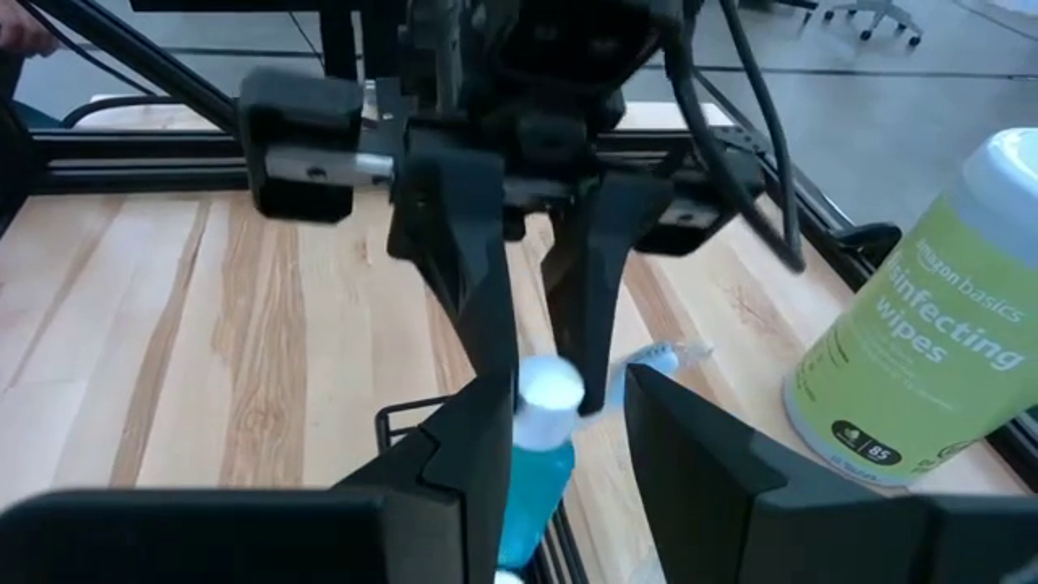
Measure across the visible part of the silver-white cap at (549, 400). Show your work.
Real size ≈ 2.9 cm
Opposite edges: (544, 449), (554, 356)
Size in the image = √((554 − 544)² + (449 − 356)²) = 94 px
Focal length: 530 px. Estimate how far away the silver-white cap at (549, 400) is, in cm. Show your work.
Distance = focal length × real size / size in the image = 530 × 2.9 / 94 = 16.4 cm
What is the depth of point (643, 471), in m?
0.092
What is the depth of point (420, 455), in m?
0.067
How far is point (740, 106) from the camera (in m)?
2.844
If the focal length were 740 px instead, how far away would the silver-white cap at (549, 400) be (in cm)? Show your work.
Distance = focal length × real size / size in the image = 740 × 2.9 / 94 = 22.8 cm
